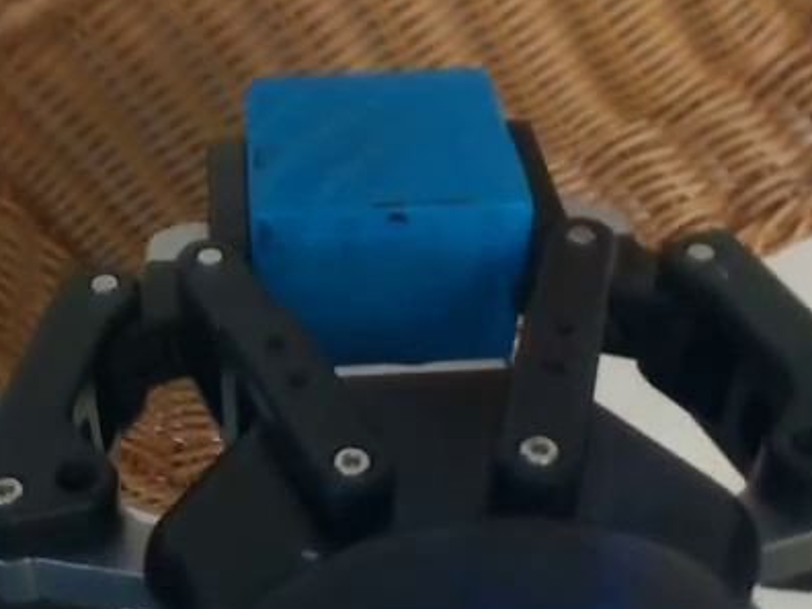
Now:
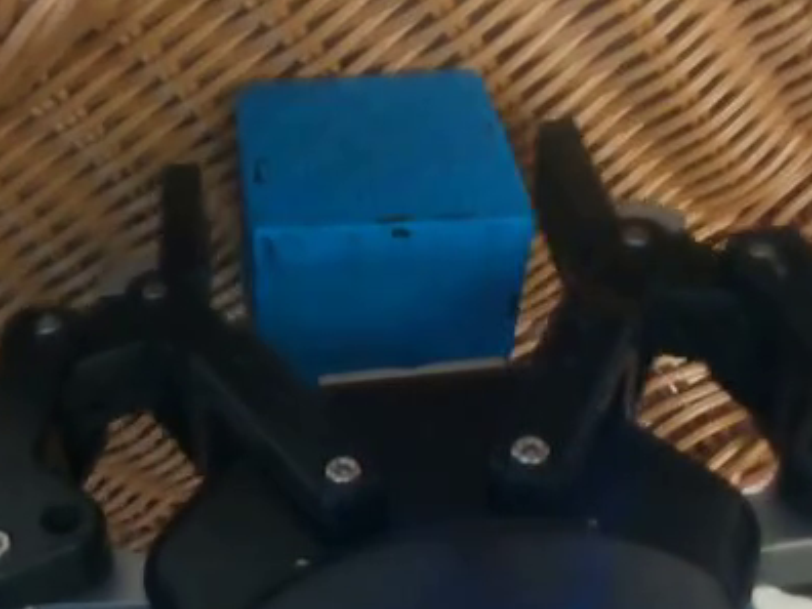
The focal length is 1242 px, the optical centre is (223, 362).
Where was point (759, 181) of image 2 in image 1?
[744, 49]
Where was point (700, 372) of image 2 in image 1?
[691, 191]
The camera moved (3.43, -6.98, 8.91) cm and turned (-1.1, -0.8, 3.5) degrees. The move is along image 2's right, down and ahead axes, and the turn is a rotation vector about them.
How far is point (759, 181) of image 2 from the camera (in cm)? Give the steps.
In image 1: (744, 49)
Lens distortion: small
Corrected for the turn = (744, 49) rotated by (1.1, 0.8, -3.5) degrees = (746, -11)
Parallax in y = -11 − 181 = -192 px
Pixels from centre = -11 − 362 = -373 px
Depth = (focal length × move down − pixels from centre × move ahead) / parallax = (1242 × (-6.98) − (-373) × 8.91) / (-192) = (-8669.16 − (-3323.43)) / (-192) = -5345.73 / (-192) = 27.8 cm
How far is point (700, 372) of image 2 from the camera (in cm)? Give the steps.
In image 1: (691, 191)
Lens distortion: small
Corrected for the turn = (691, 191) rotated by (1.1, 0.8, -3.5) degrees = (700, 137)
Parallax in y = 137 − 372 = -235 px
Pixels from centre = 137 − 362 = -225 px
Depth = (focal length × move down − pixels from centre × move ahead) / parallax = (1242 × (-6.98) − (-225) × 8.91) / (-235) = (-8669.16 − (-2004.75)) / (-235) = -6664.41 / (-235) = 28.4 cm
